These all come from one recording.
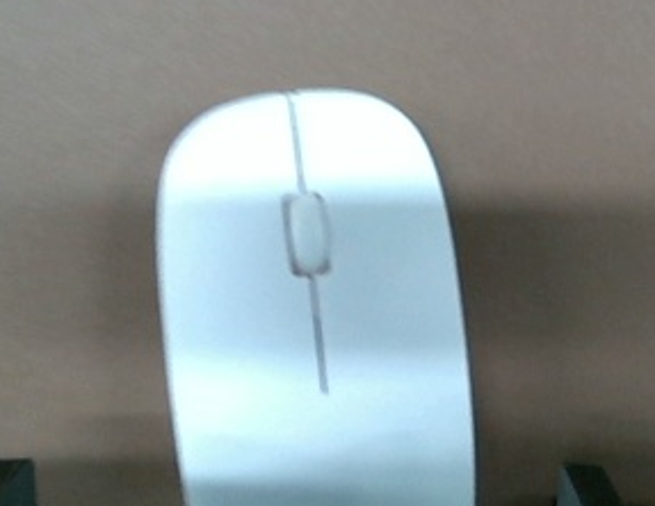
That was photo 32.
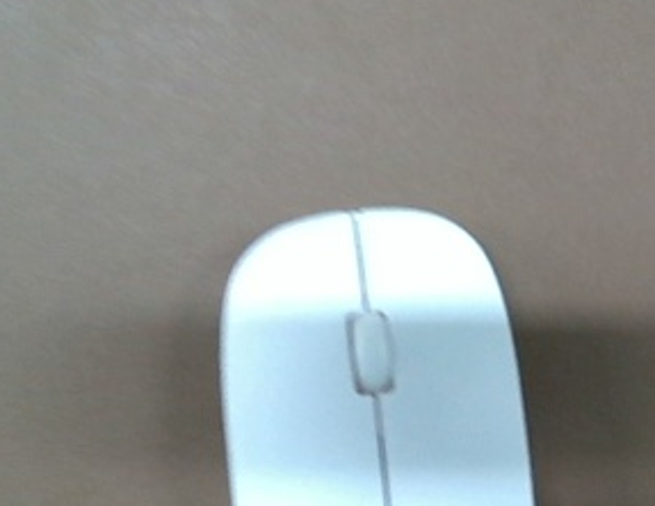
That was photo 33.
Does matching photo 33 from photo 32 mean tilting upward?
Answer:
yes
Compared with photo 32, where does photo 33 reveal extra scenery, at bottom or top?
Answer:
top
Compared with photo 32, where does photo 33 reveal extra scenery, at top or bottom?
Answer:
top
